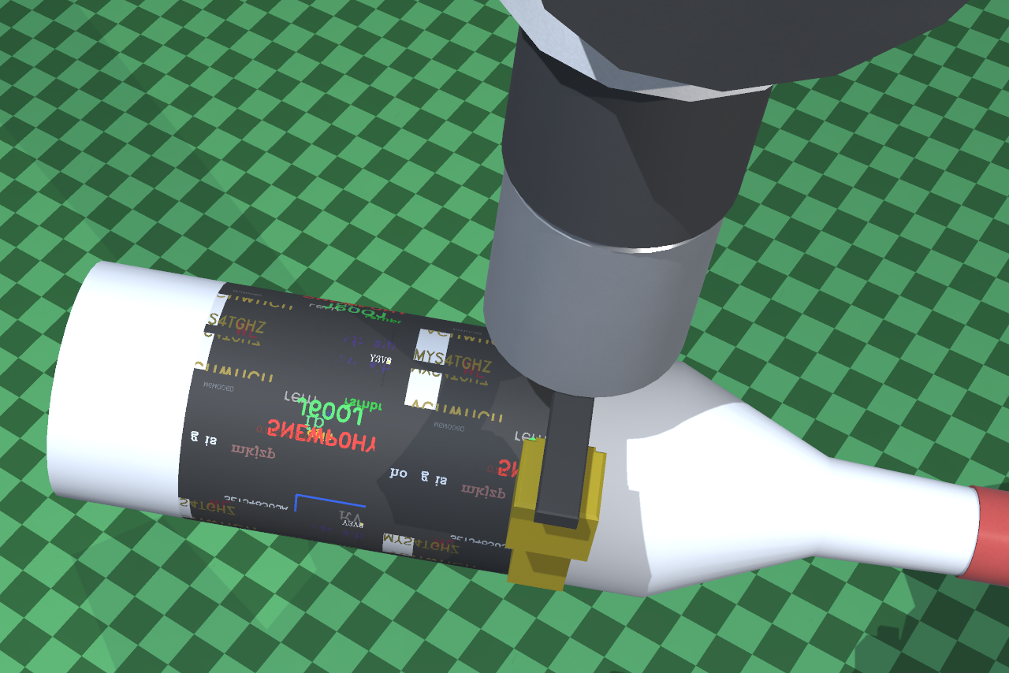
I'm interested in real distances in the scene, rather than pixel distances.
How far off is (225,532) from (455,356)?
1474 mm

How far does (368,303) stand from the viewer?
2.144 metres

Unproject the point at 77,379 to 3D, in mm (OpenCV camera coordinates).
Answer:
(-126, 13, 514)

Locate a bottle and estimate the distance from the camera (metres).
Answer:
(449, 443), 0.514 metres

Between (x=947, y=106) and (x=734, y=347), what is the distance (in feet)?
1.628

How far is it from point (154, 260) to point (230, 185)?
15.1 centimetres

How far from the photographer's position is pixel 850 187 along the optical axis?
2216 millimetres

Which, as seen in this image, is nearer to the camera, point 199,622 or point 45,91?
point 199,622

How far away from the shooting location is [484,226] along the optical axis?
2.210 metres

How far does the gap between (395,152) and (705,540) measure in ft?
5.949

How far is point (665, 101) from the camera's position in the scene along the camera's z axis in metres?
0.382

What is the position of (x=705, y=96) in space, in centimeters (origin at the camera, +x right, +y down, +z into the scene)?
(4.3, -5.1, 37.0)

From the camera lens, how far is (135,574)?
1925 mm

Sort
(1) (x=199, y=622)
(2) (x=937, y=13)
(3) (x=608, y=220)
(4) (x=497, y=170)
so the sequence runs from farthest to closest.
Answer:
1. (4) (x=497, y=170)
2. (1) (x=199, y=622)
3. (3) (x=608, y=220)
4. (2) (x=937, y=13)

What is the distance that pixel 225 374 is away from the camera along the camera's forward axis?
515 mm

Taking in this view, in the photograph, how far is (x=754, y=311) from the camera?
2.103 m

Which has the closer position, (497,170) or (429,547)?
(429,547)

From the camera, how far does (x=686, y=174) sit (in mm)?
403
